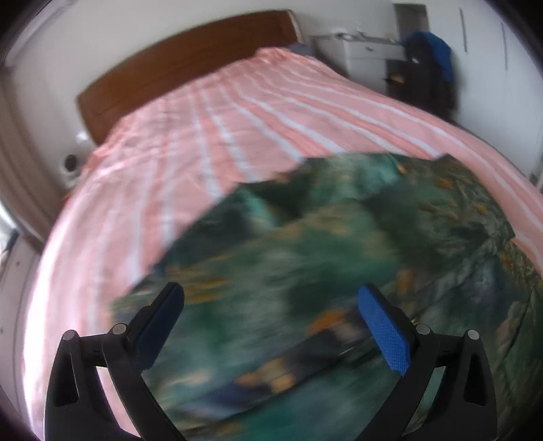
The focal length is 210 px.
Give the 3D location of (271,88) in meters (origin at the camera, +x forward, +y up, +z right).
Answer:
(0.920, 0.707, 0.011)

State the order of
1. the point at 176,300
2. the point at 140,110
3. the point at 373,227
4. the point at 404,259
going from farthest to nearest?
the point at 140,110
the point at 373,227
the point at 404,259
the point at 176,300

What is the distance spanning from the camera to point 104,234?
15.98 inches

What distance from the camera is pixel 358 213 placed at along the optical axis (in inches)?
9.99

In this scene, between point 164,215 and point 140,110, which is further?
point 140,110

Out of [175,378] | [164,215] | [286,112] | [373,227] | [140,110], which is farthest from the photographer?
[140,110]

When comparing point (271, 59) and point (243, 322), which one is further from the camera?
point (271, 59)

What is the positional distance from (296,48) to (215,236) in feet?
5.25

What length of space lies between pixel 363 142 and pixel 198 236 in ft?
1.36

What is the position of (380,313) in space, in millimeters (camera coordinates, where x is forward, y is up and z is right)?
(79, -41, 51)

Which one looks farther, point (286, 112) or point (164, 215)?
point (286, 112)

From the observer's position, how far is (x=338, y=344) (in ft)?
0.50

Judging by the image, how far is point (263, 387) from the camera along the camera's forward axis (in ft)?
0.45

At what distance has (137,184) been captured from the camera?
21.48 inches

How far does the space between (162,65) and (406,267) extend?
1.66 m

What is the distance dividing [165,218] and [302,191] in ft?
0.90

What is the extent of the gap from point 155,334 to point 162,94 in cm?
157.9

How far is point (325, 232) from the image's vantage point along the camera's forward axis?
245 millimetres

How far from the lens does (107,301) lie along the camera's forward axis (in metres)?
0.27

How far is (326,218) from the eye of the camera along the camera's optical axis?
0.852ft

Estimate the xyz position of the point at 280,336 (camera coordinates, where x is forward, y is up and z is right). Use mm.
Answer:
(166, -99, 10)

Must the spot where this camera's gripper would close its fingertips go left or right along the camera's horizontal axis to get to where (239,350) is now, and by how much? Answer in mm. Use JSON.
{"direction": "left", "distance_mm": 26}

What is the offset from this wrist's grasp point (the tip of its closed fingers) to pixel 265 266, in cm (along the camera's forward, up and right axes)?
(9.5, -1.1, -0.4)

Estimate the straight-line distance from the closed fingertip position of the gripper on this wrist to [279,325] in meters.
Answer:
0.07

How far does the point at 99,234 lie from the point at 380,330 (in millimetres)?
589

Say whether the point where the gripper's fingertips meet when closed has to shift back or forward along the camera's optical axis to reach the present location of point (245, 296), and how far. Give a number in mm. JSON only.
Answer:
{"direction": "forward", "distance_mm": 74}

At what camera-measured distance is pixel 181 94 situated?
1.01 metres
